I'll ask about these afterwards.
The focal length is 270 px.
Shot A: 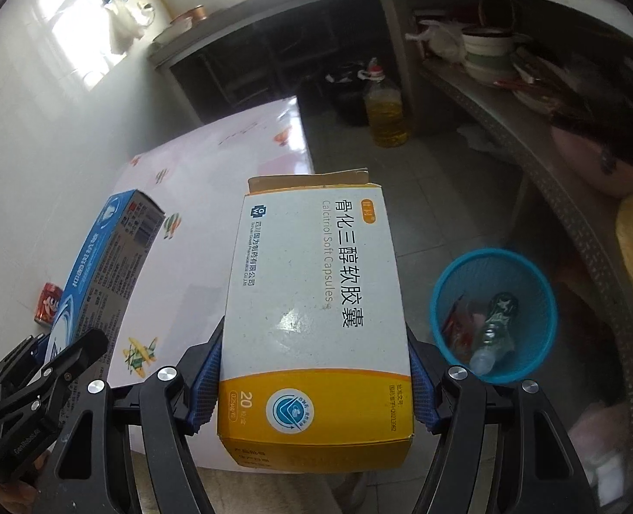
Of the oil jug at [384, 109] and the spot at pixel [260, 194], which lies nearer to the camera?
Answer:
The spot at pixel [260, 194]
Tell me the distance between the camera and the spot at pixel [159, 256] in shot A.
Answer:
283 mm
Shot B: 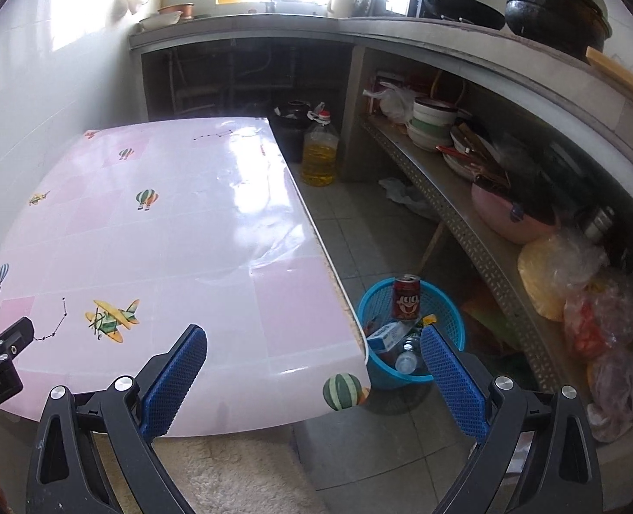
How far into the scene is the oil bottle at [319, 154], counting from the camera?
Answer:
1073 mm
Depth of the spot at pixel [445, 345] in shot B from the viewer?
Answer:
95 mm
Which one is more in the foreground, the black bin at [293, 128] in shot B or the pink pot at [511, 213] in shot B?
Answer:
The pink pot
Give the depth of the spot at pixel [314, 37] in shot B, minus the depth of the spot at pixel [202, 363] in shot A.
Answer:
760 mm
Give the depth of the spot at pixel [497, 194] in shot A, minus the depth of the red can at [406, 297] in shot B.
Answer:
165 mm
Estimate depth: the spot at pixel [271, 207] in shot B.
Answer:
309 mm
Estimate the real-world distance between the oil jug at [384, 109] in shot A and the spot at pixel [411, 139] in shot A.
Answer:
181 mm
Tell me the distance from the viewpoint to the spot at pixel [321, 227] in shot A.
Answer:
130 mm
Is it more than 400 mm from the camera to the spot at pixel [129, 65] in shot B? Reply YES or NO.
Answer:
YES
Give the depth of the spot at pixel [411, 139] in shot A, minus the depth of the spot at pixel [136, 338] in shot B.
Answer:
784 mm
